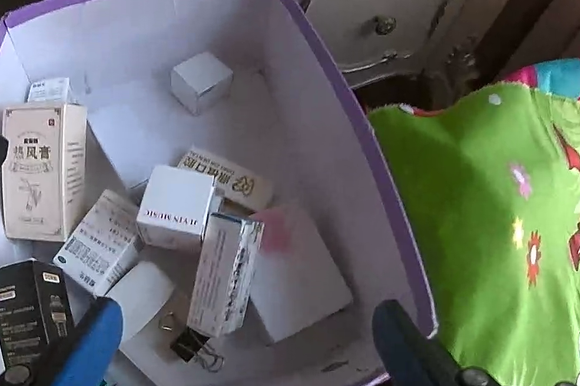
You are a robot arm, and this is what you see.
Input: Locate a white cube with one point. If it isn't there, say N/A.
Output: (x=201, y=79)
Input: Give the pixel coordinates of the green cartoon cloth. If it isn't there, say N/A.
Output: (x=537, y=236)
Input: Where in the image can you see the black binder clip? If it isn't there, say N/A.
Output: (x=193, y=344)
